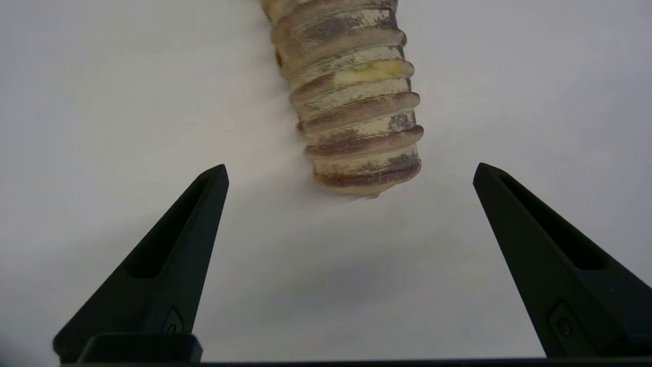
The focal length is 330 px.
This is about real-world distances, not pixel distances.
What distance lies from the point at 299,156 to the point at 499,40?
153 millimetres

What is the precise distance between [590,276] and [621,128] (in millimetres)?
224

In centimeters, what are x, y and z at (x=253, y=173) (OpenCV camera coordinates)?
(-4.6, -0.9, 19.7)

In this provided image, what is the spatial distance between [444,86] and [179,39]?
0.164 meters

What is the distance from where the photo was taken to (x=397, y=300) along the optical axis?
210 millimetres

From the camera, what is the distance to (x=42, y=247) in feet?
0.598

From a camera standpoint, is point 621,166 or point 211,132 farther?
point 621,166

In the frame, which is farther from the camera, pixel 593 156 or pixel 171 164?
pixel 593 156

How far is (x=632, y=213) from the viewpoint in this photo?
23.1 centimetres

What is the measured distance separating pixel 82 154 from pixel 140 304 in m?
0.161

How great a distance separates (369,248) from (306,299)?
1.96 inches

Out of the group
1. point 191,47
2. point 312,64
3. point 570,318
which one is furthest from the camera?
point 191,47

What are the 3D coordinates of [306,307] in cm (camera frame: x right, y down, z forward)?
(-1.5, 7.4, 20.3)

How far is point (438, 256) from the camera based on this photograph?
0.699 feet

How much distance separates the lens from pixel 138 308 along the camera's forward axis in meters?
0.065

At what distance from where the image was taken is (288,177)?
0.199 metres

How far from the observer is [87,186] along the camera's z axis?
185 millimetres

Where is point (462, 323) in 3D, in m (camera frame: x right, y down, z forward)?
(0.087, 0.090, 0.216)

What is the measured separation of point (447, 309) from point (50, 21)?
0.954ft

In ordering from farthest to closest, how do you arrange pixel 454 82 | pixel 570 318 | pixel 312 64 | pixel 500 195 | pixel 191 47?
1. pixel 454 82
2. pixel 191 47
3. pixel 312 64
4. pixel 500 195
5. pixel 570 318

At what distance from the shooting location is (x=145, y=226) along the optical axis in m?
0.190

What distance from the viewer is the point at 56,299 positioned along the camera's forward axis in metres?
0.184
